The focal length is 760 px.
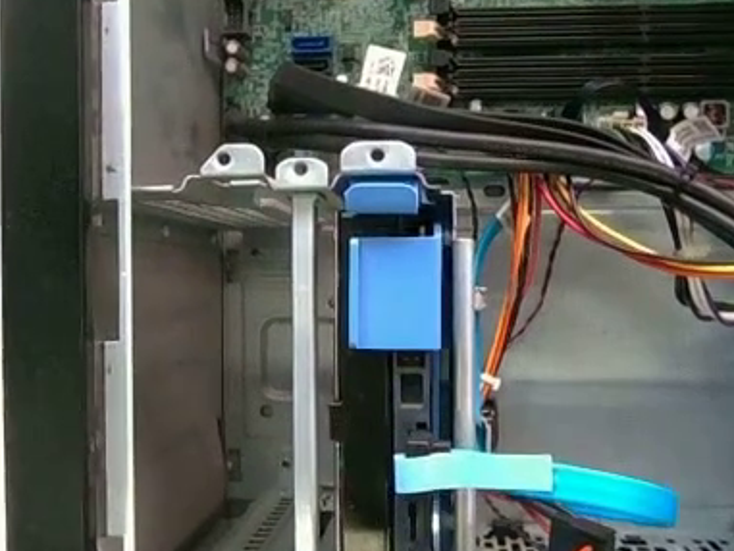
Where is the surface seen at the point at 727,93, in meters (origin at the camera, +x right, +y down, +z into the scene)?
(0.145, -0.073, 0.302)

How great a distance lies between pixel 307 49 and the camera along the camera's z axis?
315 mm

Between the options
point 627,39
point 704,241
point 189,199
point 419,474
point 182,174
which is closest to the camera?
point 419,474

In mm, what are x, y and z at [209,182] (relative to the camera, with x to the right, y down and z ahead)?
(-39, -23, 190)

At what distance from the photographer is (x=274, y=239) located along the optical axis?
337 millimetres

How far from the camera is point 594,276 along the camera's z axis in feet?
1.077

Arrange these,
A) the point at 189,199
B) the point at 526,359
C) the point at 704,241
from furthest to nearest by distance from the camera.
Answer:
the point at 526,359, the point at 704,241, the point at 189,199

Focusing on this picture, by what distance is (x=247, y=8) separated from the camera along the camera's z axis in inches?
12.39

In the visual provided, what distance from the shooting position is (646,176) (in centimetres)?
24.8

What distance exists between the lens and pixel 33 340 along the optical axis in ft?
0.552

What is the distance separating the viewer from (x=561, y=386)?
0.328m

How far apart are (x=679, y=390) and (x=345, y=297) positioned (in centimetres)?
20.5

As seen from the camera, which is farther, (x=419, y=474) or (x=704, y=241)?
(x=704, y=241)

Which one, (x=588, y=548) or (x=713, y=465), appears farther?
(x=713, y=465)

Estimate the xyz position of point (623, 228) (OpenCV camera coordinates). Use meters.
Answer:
(0.110, -0.020, 0.323)

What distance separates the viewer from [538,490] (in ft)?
0.542

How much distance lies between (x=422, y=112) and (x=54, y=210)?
0.122m

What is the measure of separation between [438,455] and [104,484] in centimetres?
7.6

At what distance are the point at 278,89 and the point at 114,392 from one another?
0.436 feet

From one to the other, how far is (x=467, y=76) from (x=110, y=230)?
0.182 m

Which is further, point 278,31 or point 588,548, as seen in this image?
point 278,31

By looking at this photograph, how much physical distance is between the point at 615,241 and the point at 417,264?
9.5cm

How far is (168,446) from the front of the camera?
260mm
